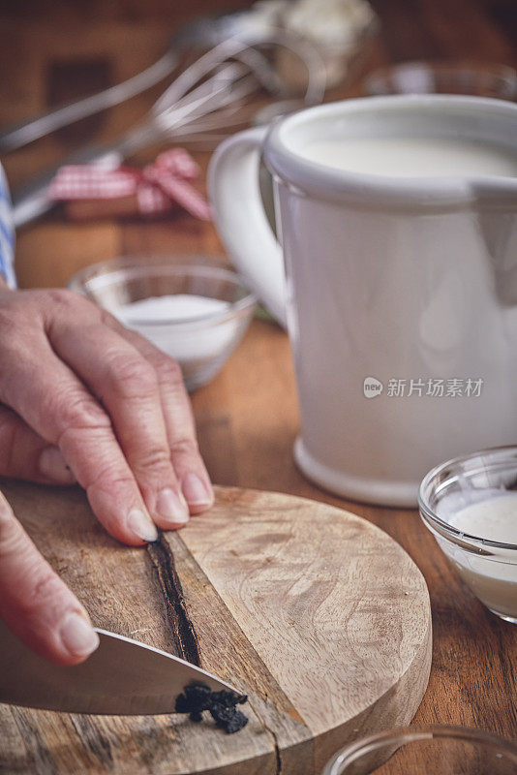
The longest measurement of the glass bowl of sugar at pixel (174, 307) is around 8.4 centimetres.
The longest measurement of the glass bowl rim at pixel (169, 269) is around 9.3 centimetres.
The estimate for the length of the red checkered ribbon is 9.0 centimetres.
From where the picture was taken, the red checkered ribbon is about 86.7 centimetres away.
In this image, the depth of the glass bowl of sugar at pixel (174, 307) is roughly 69.6 centimetres.
